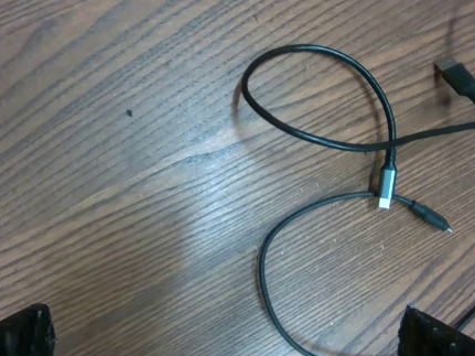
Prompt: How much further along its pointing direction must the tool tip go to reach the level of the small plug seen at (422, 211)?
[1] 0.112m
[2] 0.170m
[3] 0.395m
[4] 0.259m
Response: 2

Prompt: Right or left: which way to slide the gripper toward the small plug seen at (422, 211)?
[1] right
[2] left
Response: 1

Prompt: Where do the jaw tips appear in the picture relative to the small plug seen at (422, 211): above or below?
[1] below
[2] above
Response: 1

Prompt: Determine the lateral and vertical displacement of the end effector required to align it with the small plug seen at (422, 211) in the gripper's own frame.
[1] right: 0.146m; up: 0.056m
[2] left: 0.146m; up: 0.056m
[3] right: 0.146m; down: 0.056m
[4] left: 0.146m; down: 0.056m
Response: 3

